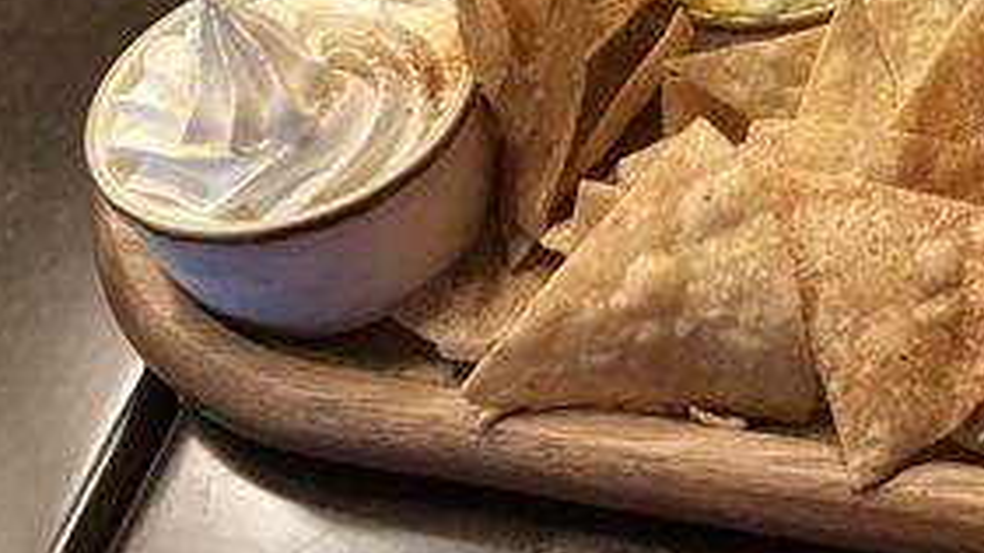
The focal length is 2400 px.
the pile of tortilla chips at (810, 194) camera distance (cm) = 56.9
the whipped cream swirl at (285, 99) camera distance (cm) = 56.1
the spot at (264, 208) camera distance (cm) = 56.0
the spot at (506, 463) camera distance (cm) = 55.2
